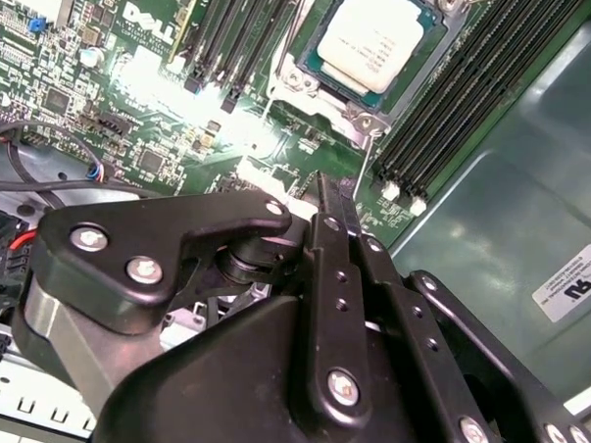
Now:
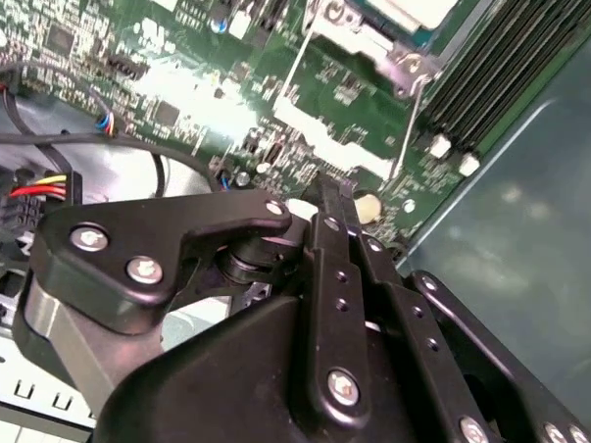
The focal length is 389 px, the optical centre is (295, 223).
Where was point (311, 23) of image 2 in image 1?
[274, 87]
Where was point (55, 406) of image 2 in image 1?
[53, 419]
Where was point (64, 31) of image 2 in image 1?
[60, 94]
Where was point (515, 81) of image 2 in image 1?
[457, 134]
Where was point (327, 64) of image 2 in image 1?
[291, 120]
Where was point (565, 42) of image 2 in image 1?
[497, 102]
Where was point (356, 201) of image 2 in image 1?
hidden
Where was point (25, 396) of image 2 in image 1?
[27, 411]
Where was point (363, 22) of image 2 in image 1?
[319, 87]
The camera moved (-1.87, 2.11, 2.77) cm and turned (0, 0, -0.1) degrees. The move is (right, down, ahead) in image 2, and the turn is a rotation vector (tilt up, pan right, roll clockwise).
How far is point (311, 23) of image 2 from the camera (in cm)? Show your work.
In image 1: (274, 87)
Lens distortion: small
Without the rotation = (274, 87) rotated by (0, 0, 0.1) degrees = (274, 87)
Parallax in y = 87 − 23 = 64 px
Pixels from centre = 87 − 223 = -136 px
Depth = (focal length × move down − pixels from centre × move ahead) ÷ parallax = (389 × 2.11 − (-136) × 2.77) ÷ 64 = (820.79 − (-376.72)) ÷ 64 = 1197.51 ÷ 64 = 18.7 cm
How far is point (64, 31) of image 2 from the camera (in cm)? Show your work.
In image 1: (60, 94)
Lens distortion: small
Without the rotation = (60, 94) rotated by (0, 0, 0.1) degrees = (60, 94)
Parallax in y = 94 − 31 = 63 px
Pixels from centre = 94 − 223 = -129 px
Depth = (focal length × move down − pixels from centre × move ahead) ÷ parallax = (389 × 2.11 − (-129) × 2.77) ÷ 63 = (820.79 − (-357.33)) ÷ 63 = 1178.12 ÷ 63 = 18.7 cm
